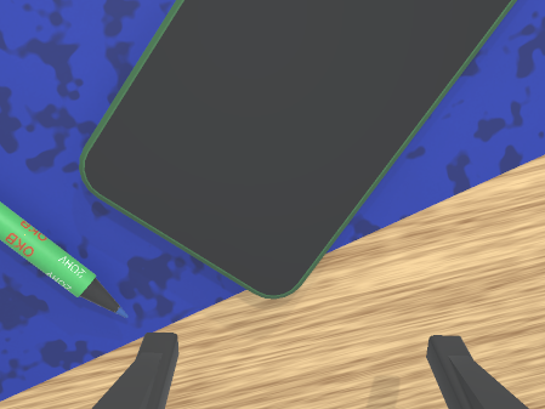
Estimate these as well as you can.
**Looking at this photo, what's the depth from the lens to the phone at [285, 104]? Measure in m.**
0.143 metres.

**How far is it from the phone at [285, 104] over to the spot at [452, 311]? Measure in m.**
Estimated: 0.090 metres.

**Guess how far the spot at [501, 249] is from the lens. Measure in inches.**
Depth: 6.6 inches.

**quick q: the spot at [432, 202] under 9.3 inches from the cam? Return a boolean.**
True

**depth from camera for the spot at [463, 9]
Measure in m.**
0.139 metres from the camera.

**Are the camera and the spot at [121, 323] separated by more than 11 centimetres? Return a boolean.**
True

